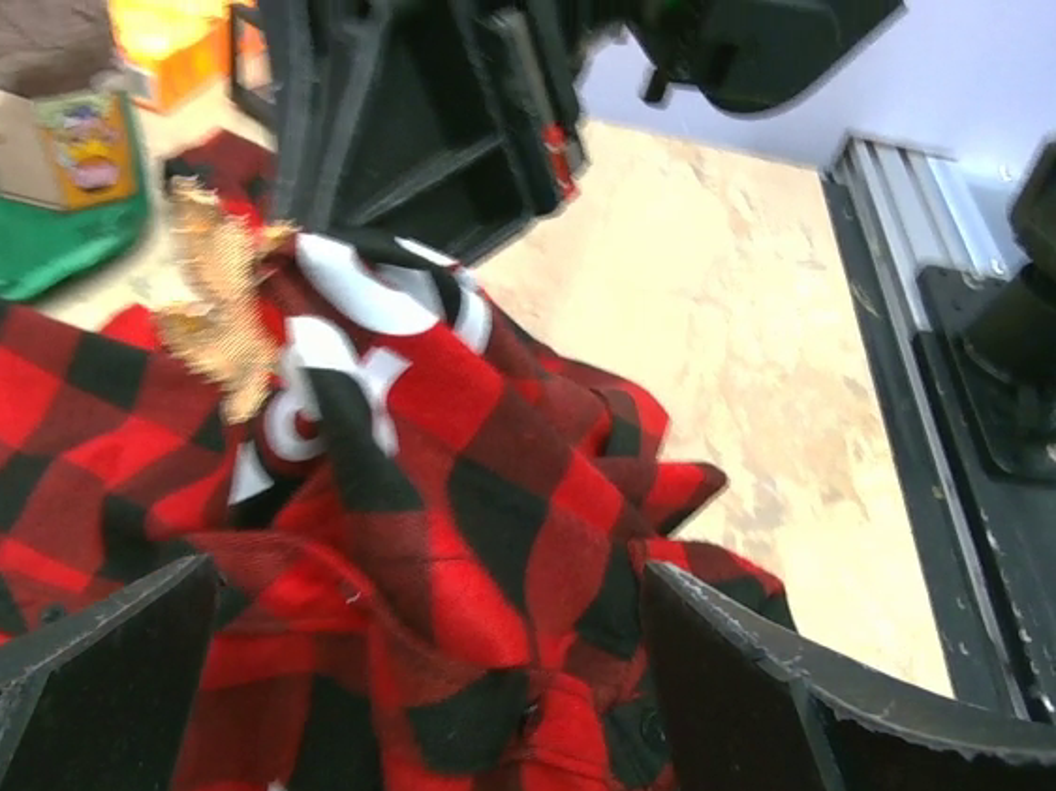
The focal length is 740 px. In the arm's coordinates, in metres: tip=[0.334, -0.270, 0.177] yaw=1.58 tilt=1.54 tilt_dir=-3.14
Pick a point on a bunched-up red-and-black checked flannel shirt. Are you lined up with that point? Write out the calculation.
Bunched-up red-and-black checked flannel shirt: at (431, 525)
Going straight down, the gripper lands at: (426, 577)
Gap right in the image ≈ 0.001 m
Gap up in the image ≈ 0.010 m
Image right, in the arm's axes = (cos(yaw), sin(yaw)) = (cos(1.58), sin(1.58)) = (-0.009, 1.000)
Image up, in the arm's axes = (-sin(yaw), cos(yaw)) = (-1.000, -0.009)
Move = gap right * image right + gap up * image up = 0.001 * (-0.009, 1.000) + 0.010 * (-1.000, -0.009) = (-0.010, 0.001) m
Goal = tip + move = (0.334, -0.270) + (-0.010, 0.001) = (0.324, -0.269) m
Length of the move = sqrt((-0.010)^2 + 0.001^2) = 0.010 m
Lined up (within 0.02 m)? 0.010 < 0.02, so yes
